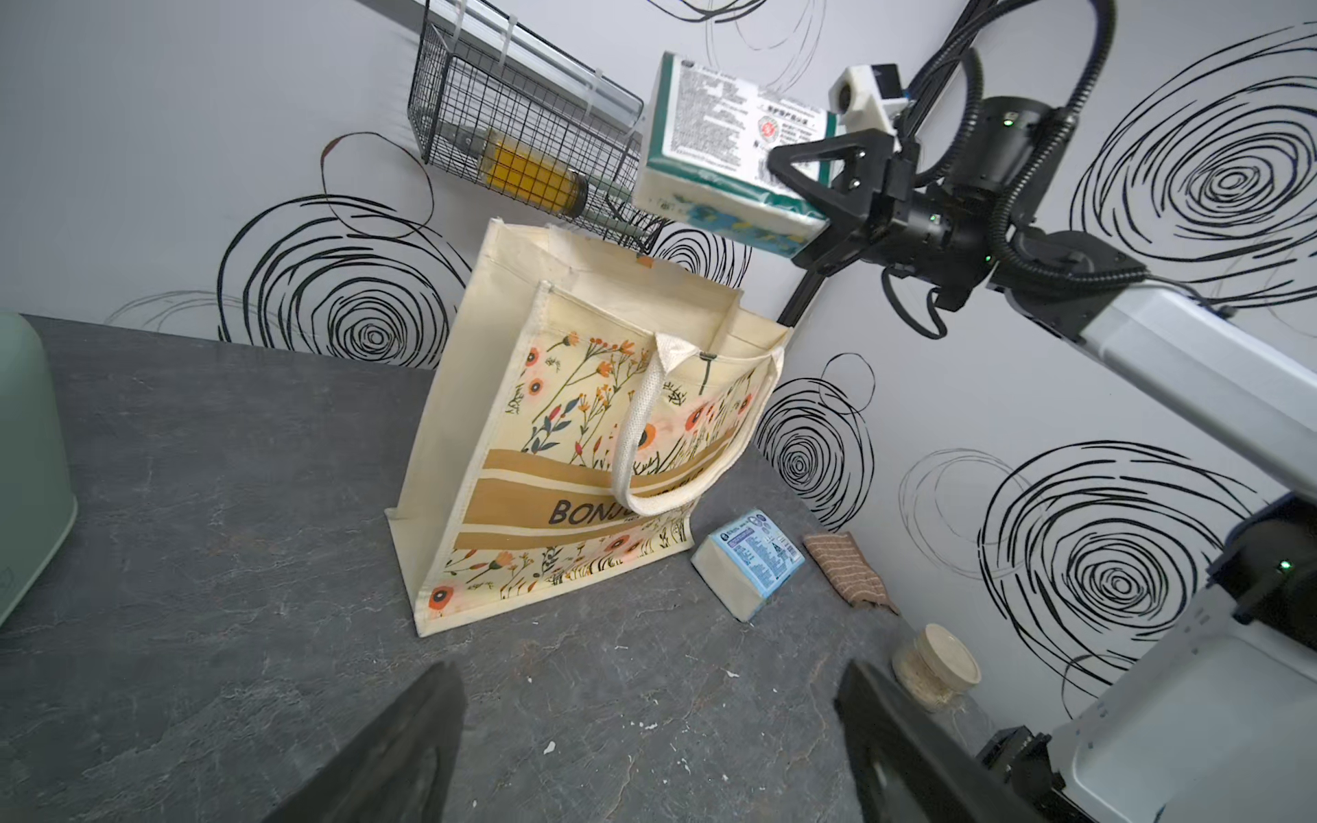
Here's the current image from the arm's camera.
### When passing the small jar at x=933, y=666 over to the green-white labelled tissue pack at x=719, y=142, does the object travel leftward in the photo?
yes

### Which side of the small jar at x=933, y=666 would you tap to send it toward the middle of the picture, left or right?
right

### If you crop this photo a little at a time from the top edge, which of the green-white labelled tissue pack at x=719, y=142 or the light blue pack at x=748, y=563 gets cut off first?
the green-white labelled tissue pack

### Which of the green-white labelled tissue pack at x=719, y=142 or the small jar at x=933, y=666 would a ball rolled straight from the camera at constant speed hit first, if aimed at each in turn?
the green-white labelled tissue pack

